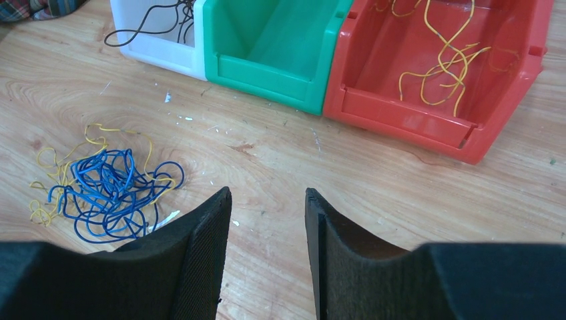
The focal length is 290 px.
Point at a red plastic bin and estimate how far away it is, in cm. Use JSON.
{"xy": [388, 46], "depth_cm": 27.8}
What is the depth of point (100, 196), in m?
0.263
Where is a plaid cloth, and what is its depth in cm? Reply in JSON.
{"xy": [50, 13], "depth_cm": 41.1}
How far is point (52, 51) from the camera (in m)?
0.397
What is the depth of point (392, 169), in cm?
24.0
